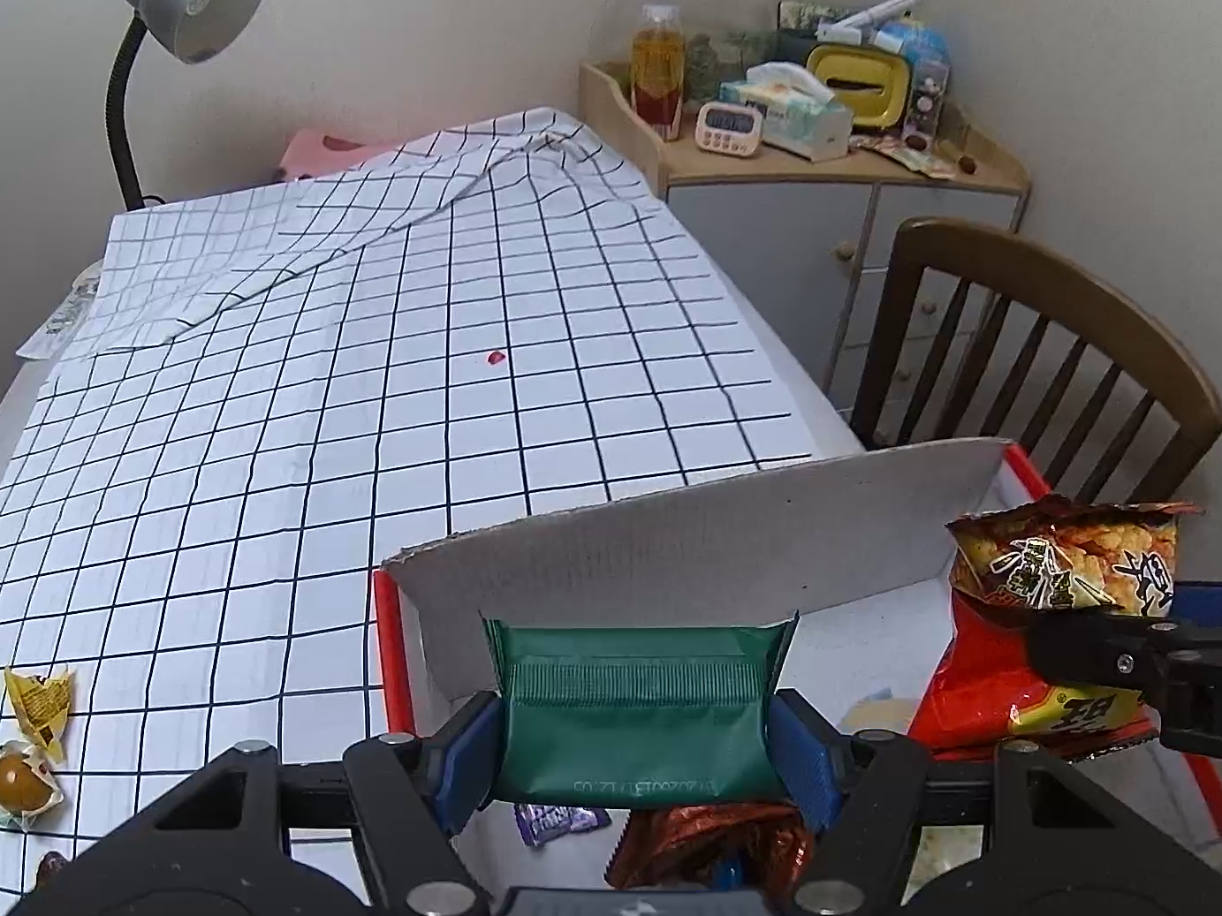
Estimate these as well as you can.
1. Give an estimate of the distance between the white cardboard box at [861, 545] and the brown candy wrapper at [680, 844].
16.3cm
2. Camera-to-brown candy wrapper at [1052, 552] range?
15.2cm
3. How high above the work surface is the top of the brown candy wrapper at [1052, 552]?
18.1cm
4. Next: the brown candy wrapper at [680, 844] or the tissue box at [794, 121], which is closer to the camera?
the brown candy wrapper
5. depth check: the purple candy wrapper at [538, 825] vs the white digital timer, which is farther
the white digital timer
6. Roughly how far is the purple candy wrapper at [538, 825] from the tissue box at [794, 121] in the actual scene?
79.9cm
